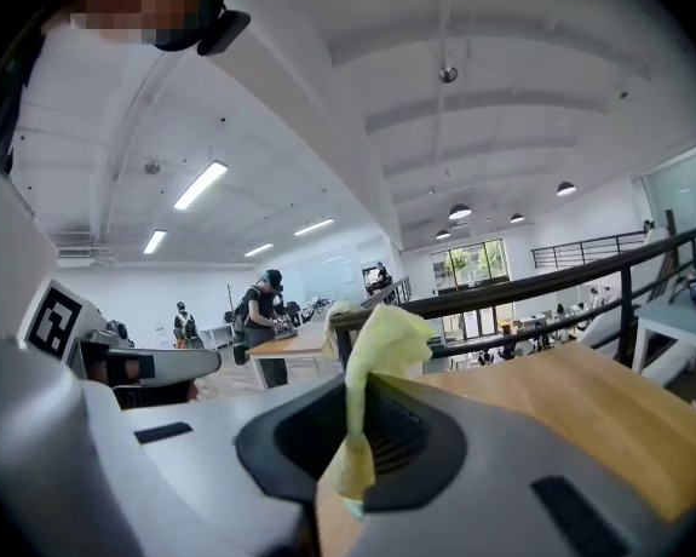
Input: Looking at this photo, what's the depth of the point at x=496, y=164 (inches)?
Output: Maybe 130.1 in.
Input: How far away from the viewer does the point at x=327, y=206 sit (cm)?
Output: Depth: 500.6 cm.
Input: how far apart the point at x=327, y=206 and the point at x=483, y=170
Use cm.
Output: roughly 433.0 cm
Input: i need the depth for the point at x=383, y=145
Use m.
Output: About 2.995 m.
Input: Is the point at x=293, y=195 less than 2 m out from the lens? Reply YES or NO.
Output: NO
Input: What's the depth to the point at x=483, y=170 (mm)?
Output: Maybe 3609 mm.
